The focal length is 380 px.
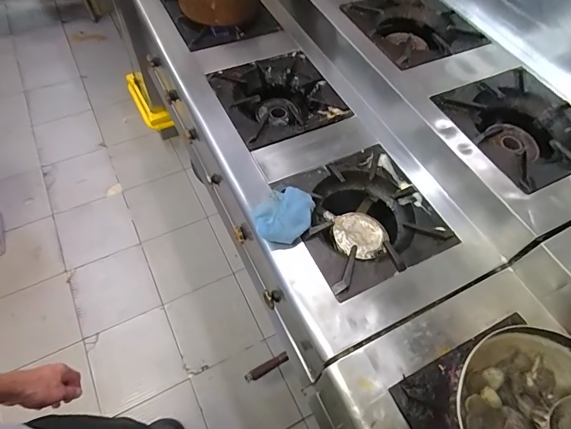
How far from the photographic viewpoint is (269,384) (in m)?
1.345

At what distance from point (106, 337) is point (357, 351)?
44.38 inches

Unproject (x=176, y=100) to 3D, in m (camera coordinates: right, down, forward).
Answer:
(-0.345, -0.360, 1.193)

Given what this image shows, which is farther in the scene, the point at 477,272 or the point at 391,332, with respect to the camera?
the point at 477,272

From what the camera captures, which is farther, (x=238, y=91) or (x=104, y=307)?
(x=104, y=307)

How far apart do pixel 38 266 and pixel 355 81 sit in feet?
4.747

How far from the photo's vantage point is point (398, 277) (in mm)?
739

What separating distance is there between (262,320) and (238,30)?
3.378ft

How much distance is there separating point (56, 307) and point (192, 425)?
0.705 meters

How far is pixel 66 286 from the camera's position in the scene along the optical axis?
5.003ft

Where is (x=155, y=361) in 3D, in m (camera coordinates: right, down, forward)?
(-0.476, 0.538, 1.376)

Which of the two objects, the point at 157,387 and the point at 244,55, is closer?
the point at 244,55

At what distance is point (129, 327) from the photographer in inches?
56.70

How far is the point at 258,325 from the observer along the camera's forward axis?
1460mm

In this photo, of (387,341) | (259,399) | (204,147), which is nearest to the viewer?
(387,341)

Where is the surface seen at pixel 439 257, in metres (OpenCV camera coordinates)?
(0.315, 0.088, 0.769)

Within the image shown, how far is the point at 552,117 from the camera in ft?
2.909

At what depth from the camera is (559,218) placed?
706 mm

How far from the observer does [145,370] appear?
53.44 inches

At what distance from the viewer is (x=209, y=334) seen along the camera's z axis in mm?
1442

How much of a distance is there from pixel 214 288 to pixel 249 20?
0.992 m

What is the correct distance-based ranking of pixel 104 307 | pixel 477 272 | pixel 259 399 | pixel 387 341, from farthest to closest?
1. pixel 104 307
2. pixel 259 399
3. pixel 477 272
4. pixel 387 341

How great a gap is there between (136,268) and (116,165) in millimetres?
688
